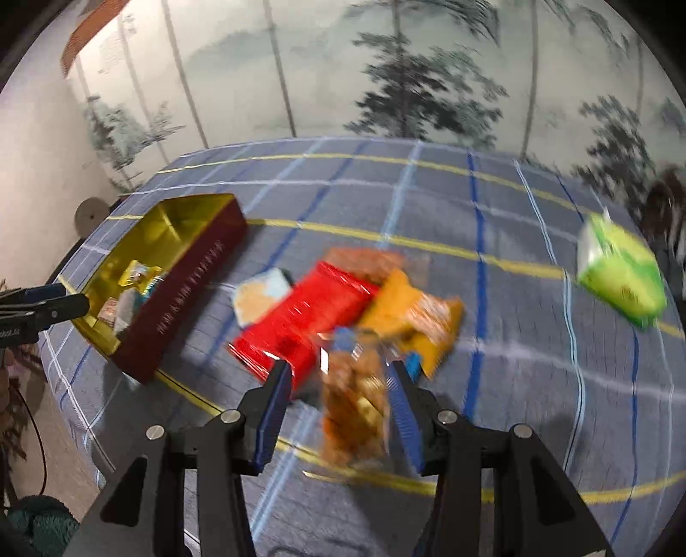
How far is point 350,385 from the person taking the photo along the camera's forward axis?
143mm

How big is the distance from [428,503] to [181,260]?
0.286m

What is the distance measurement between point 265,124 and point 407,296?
118.8 cm

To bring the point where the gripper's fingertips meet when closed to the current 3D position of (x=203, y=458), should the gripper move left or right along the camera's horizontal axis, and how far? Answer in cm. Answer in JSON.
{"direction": "left", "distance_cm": 3.7}

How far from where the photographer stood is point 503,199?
0.310m

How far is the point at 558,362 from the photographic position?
15.9 cm

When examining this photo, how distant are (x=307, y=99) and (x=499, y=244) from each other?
1.003 metres

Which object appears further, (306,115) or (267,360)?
(306,115)

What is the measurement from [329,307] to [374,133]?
37.56 inches

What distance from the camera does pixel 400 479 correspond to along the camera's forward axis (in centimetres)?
13.5

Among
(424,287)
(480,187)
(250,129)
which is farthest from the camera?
(250,129)

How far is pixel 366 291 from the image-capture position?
0.204 m

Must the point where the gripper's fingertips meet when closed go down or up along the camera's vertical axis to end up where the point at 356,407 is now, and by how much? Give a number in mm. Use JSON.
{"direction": "down", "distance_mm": 26}

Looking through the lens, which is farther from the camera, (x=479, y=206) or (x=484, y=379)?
(x=479, y=206)

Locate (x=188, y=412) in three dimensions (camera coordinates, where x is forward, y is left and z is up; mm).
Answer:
(175, 122, -94)

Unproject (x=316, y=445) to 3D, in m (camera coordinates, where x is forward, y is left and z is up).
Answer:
(0.157, 0.014, -0.100)

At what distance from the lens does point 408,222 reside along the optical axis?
28.8 centimetres

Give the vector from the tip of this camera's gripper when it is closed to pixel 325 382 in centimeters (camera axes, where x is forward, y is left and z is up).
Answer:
(1.7, 0.8, -1.3)

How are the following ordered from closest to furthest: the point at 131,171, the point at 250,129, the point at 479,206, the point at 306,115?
the point at 479,206, the point at 306,115, the point at 250,129, the point at 131,171

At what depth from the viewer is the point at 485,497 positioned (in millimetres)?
114

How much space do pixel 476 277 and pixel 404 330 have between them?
112 millimetres

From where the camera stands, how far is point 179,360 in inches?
8.16

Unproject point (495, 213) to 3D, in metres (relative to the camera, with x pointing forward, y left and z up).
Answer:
(0.290, -0.207, 0.110)

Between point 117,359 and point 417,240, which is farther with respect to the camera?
point 417,240

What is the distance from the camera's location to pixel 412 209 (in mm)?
303

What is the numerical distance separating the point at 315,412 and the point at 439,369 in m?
0.095

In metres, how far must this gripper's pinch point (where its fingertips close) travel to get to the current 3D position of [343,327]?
0.055
